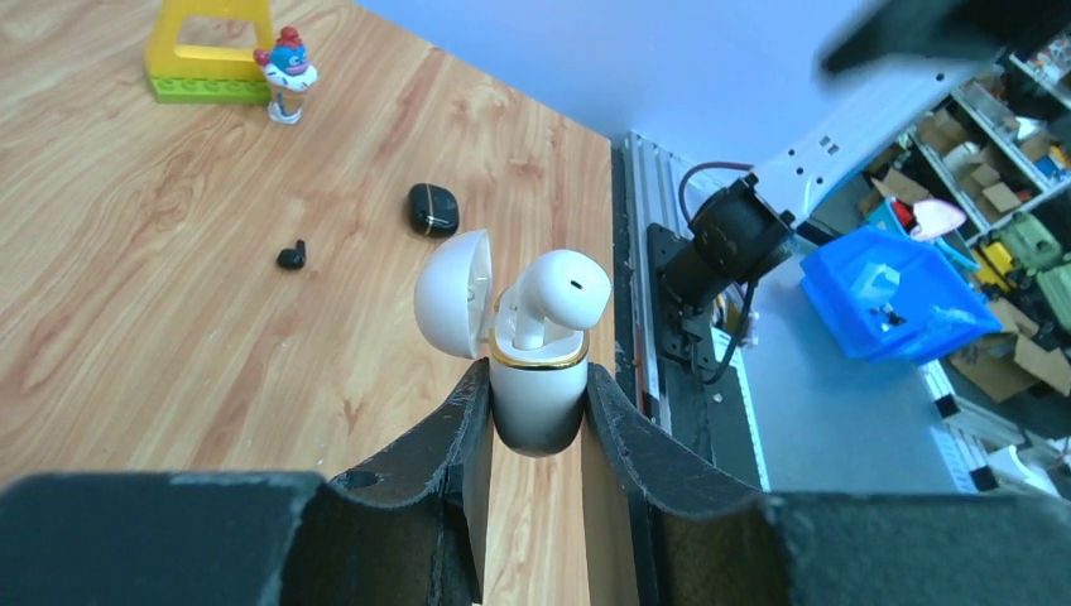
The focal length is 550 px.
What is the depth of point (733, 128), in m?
0.79
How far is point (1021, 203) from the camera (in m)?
3.58
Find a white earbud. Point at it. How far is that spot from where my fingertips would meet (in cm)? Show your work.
Where the fingertips would meet: at (540, 372), depth: about 14.9 cm
White earbud: at (563, 284), depth: about 10.6 cm
Ahead = object depth - fingertip depth = 10.6 - 14.9 = -4.3 cm
Right of the fingertips: about 0.5 cm
Down from the fingertips: about -2.2 cm
Total distance = sqrt(ahead^2 + right^2 + down^2) = sqrt((-4.3)^2 + 0.5^2 + (-2.2)^2) = 4.9 cm
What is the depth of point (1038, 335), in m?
3.14
